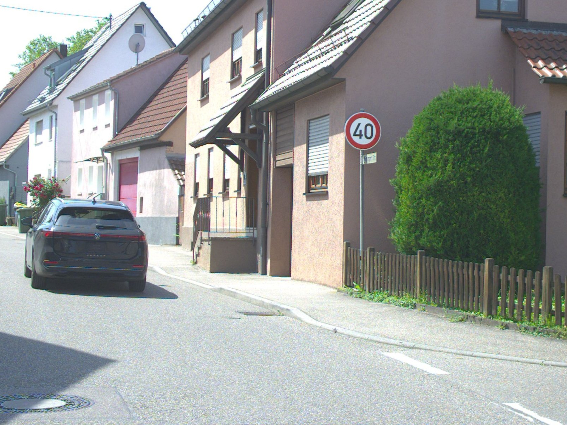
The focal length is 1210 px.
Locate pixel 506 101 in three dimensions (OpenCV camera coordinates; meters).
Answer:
(3.31, -1.63, 17.98)

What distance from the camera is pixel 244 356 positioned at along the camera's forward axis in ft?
40.3

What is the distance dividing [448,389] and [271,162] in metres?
14.9

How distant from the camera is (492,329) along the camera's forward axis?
14675 millimetres

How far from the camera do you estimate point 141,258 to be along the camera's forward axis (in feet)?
60.1

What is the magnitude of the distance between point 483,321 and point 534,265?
9.95ft

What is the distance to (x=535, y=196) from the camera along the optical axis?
17.6 meters

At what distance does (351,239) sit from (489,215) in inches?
114

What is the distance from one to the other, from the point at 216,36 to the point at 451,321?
18439 mm

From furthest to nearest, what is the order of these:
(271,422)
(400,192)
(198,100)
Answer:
(198,100) → (400,192) → (271,422)

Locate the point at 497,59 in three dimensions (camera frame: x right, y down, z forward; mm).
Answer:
(3550, -2519, 20138)

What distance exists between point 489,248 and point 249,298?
3977 millimetres

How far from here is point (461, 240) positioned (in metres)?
17.4

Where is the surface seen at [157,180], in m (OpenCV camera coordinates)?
(-4.36, -1.11, 42.10)

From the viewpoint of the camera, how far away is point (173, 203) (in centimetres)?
4018

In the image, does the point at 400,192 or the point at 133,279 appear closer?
the point at 133,279

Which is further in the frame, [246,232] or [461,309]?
[246,232]

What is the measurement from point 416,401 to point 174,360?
275 centimetres

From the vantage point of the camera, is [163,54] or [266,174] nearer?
[266,174]

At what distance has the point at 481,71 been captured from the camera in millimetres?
20038

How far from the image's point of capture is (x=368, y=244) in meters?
19.5

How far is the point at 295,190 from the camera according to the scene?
24.4 meters

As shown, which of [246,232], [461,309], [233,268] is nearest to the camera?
[461,309]
